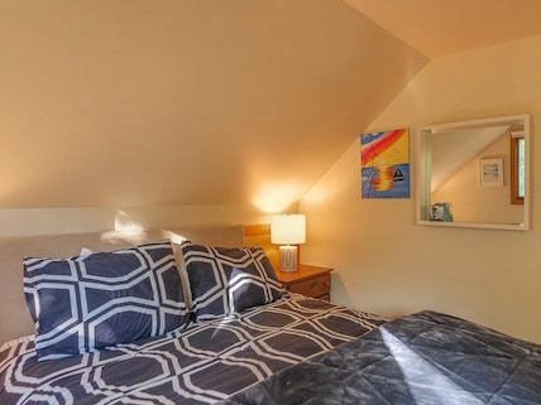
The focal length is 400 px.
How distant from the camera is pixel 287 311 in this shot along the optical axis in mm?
2123

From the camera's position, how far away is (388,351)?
56.8 inches

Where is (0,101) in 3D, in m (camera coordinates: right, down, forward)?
(-1.08, -0.40, 1.63)

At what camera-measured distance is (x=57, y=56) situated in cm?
158

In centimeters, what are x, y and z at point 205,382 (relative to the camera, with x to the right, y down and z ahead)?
(-21, 59, 129)

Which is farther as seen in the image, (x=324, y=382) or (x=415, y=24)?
(x=415, y=24)

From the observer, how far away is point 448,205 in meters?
2.80

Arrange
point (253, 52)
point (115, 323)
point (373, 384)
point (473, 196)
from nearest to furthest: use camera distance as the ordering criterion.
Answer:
point (373, 384) < point (115, 323) < point (253, 52) < point (473, 196)

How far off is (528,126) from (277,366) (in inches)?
81.3

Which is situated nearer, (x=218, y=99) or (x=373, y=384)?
(x=373, y=384)

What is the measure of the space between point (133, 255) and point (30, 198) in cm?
67

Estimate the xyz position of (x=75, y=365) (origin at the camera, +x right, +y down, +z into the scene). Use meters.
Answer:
(-0.72, 0.60, 1.46)

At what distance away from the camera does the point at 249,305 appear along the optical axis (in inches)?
85.3

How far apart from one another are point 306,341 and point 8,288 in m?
1.43

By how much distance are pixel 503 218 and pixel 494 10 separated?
1218 mm

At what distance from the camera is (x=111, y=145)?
210 cm

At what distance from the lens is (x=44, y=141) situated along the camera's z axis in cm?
188

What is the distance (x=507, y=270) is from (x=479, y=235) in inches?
10.7

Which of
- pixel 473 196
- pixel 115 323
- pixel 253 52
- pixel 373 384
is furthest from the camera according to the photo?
pixel 473 196

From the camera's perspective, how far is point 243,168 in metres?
2.88

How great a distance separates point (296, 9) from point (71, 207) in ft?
5.26

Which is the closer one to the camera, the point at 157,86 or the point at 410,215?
the point at 157,86

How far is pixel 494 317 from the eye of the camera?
8.49 ft
